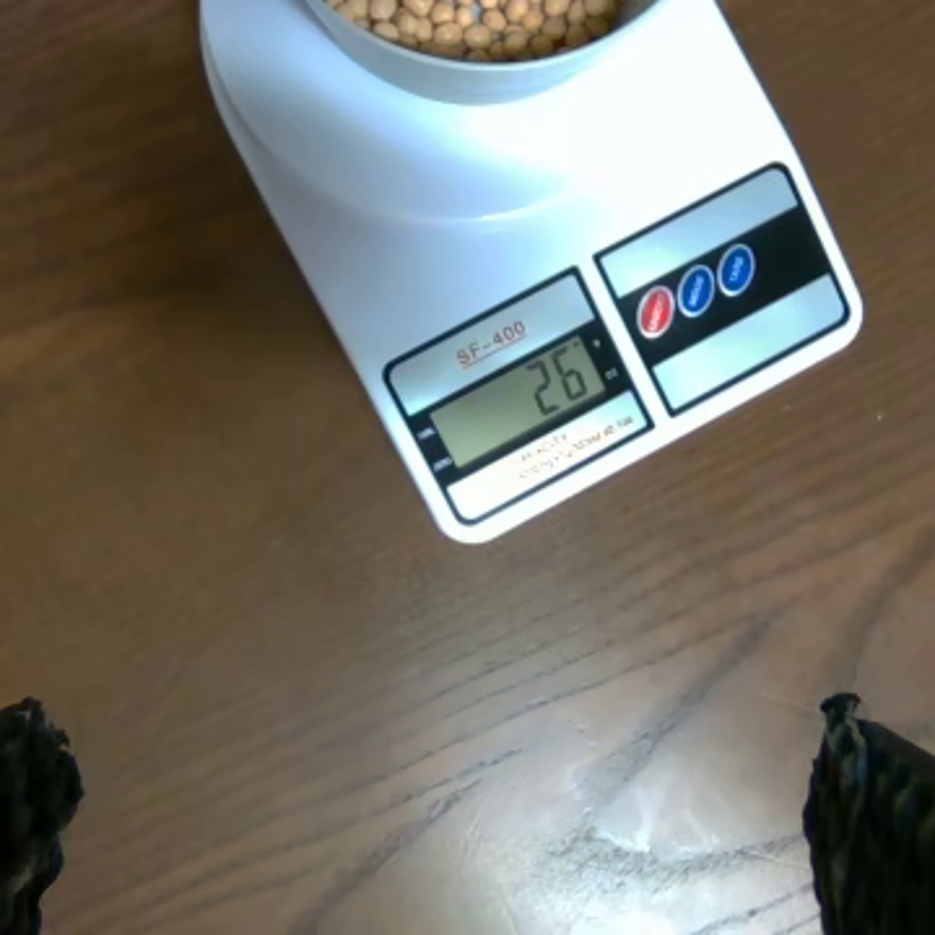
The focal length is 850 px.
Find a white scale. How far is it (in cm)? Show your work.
Location: (564, 248)
Edges: (312, 290), (745, 58)
Span in pixels = sqrt((745 - 312)^2 + (290 - 58)^2) = 491 px
Physical span: about 15.2 cm
Distance from the camera = focal length * physical span / span in pixels = 850 * 15.2 / 491 = 26.3 cm
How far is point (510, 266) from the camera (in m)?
0.254
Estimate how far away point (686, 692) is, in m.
0.275
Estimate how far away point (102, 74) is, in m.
0.272
